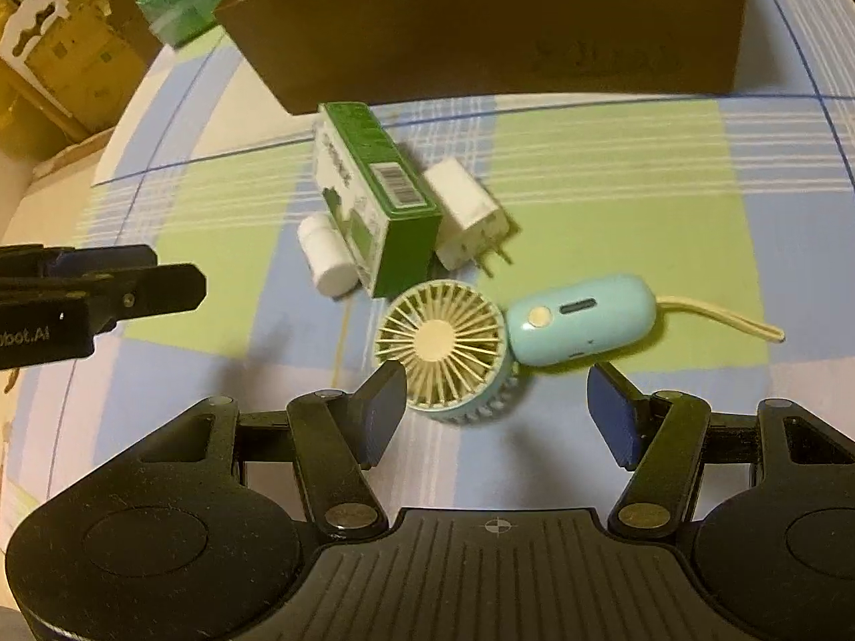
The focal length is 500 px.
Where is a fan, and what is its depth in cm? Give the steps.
Location: (444, 331)
Edge pixels: (425, 283), (458, 420)
Size in pixels = sqrt((458 - 425)**2 + (420 - 283)**2) = 141 px
Physical size ~ 6.6 cm
Depth = focal length * physical size / size in pixels = 500 * 6.6 / 141 = 23.4 cm
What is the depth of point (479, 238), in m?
0.267
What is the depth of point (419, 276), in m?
0.263
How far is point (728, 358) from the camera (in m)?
0.216
